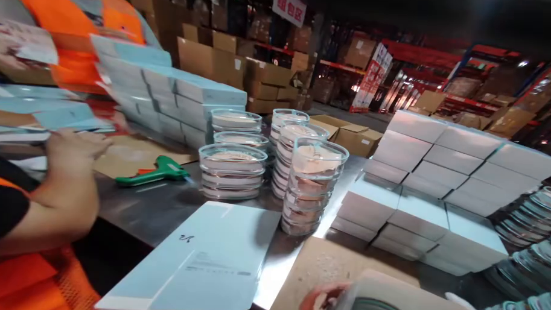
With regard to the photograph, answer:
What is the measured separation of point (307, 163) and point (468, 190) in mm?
482

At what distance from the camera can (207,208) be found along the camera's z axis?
560mm

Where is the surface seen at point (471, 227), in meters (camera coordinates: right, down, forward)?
(0.478, 0.234, 0.330)

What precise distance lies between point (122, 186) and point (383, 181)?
759mm

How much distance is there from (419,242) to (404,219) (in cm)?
10.9

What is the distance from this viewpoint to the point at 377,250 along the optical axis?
47.4cm

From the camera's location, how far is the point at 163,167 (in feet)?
2.558

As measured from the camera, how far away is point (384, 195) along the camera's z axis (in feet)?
1.494

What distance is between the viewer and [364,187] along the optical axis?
0.492m

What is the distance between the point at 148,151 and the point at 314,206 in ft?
2.288

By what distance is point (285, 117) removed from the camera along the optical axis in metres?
0.719

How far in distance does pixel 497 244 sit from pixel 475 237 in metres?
0.058

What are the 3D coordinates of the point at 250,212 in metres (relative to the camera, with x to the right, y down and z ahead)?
(-0.069, 0.209, 0.549)

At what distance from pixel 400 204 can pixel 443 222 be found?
118 mm

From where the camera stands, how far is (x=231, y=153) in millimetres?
632

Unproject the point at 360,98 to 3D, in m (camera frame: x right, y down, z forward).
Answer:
(3.298, -3.002, 7.505)

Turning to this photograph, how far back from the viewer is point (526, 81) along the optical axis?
405.2cm

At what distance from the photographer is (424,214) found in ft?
1.213
